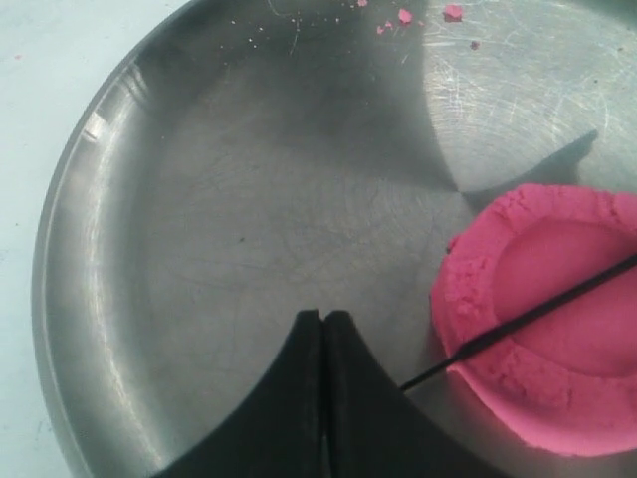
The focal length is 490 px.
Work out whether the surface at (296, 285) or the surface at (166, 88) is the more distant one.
the surface at (166, 88)
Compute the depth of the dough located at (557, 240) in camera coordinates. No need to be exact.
0.13 m
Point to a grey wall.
I'd need a view that shows the grey wall, and this one doesn't.
